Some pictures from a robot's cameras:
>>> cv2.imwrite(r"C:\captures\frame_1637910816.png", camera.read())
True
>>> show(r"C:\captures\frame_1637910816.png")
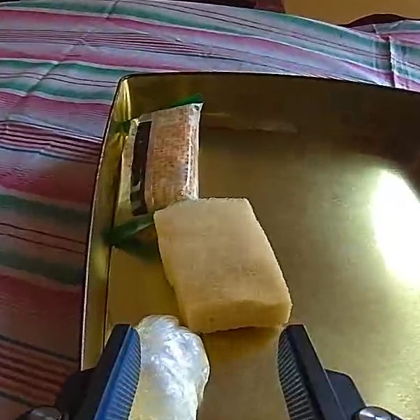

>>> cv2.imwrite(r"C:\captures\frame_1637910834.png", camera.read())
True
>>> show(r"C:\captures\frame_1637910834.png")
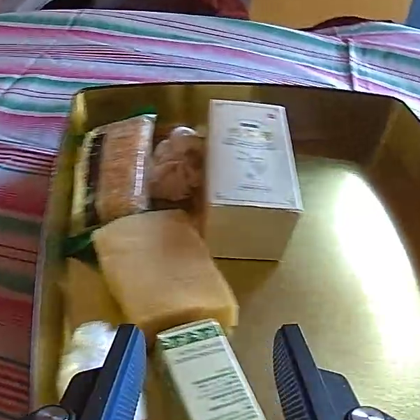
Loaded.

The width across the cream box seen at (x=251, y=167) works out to 0.054 meters.
